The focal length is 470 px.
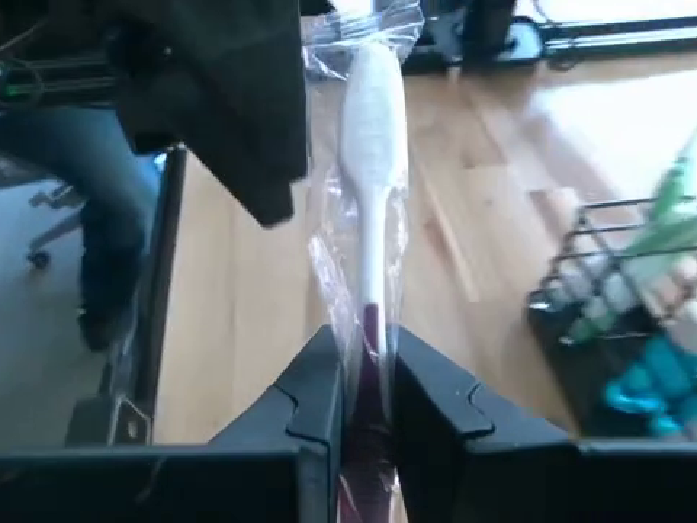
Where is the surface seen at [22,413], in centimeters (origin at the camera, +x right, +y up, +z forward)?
(-78.6, -36.6, 107.9)

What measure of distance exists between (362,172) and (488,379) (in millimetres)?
254

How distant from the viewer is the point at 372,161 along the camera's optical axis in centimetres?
9.6

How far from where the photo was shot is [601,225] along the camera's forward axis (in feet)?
1.332

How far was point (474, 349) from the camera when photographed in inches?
12.90

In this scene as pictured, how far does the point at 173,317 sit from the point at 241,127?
0.814 feet

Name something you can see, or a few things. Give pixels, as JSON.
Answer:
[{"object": "clear-wrapped toothbrush", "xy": [372, 131]}]

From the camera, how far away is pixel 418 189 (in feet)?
1.416

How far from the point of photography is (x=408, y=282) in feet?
1.193

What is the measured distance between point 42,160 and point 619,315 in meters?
1.105

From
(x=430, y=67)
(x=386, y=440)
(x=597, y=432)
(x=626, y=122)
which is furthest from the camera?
(x=430, y=67)

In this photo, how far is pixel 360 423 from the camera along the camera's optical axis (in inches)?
3.35

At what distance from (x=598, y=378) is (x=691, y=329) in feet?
0.265

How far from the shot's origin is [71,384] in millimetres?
1132

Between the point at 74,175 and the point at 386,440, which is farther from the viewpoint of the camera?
the point at 74,175

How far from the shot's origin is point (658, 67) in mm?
572

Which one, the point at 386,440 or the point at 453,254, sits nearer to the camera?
the point at 386,440

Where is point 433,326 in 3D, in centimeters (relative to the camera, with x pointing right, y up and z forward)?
(6.0, -4.6, 33.9)
